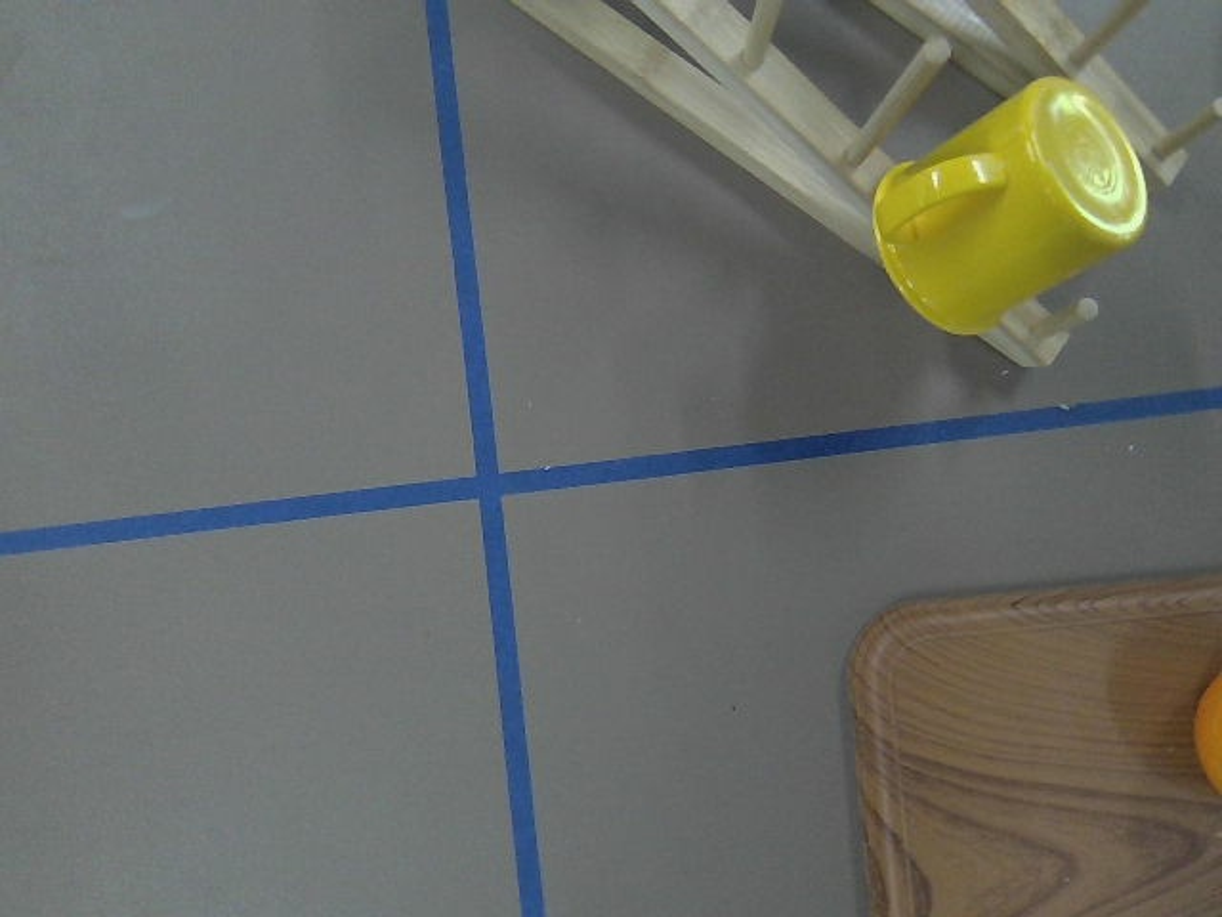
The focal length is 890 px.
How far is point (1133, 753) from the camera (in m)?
0.39
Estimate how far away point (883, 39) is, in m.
0.41
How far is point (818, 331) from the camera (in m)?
0.41
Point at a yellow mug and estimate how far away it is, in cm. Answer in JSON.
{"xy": [1028, 195], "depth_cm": 29.5}
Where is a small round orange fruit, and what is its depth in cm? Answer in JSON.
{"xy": [1207, 730], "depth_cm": 36.1}
